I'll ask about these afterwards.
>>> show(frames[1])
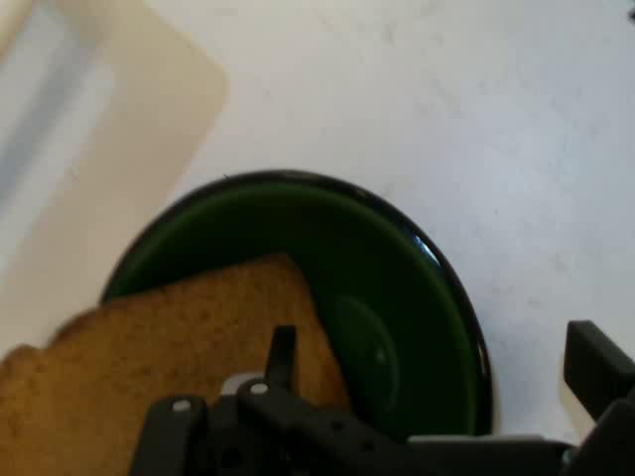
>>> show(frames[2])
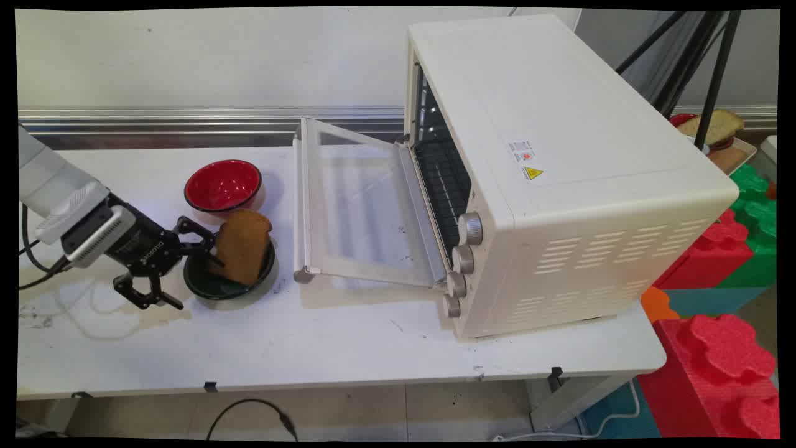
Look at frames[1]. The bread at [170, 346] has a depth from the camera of 22.1 centimeters.
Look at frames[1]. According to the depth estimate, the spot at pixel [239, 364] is 22.3 centimeters from the camera.
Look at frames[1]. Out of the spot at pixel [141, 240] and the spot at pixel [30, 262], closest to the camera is the spot at pixel [141, 240].
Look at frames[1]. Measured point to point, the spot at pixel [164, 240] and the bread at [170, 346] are 4.1 centimeters apart.
